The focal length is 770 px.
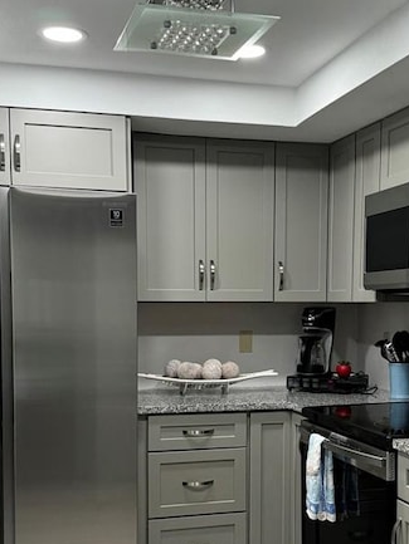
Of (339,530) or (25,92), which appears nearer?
(339,530)

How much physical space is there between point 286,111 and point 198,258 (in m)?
0.81

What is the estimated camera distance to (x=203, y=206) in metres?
3.93

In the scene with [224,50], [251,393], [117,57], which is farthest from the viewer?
[251,393]

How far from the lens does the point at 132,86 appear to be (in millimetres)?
3554

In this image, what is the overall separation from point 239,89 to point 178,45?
111 centimetres

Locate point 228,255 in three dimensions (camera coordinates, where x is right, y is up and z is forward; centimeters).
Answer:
(12, 8, 395)

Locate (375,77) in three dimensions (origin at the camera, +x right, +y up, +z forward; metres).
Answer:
(0.63, 0.71, 2.92)

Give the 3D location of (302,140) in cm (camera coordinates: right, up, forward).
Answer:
(50, 66, 403)

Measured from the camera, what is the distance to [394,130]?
3430 mm

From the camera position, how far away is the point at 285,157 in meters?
4.06

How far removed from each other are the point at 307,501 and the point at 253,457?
497 mm

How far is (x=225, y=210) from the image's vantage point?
3.96m

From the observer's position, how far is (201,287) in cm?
389

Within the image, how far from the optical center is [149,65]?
11.2 feet

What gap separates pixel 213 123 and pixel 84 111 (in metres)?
0.58

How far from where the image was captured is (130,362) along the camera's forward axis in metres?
3.18

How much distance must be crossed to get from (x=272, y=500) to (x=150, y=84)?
198cm

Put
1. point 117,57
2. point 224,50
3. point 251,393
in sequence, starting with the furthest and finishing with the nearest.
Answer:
point 251,393 → point 117,57 → point 224,50

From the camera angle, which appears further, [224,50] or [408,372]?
[408,372]

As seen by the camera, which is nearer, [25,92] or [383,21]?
[383,21]

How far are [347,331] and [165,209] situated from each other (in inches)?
50.8

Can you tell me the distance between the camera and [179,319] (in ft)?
13.5
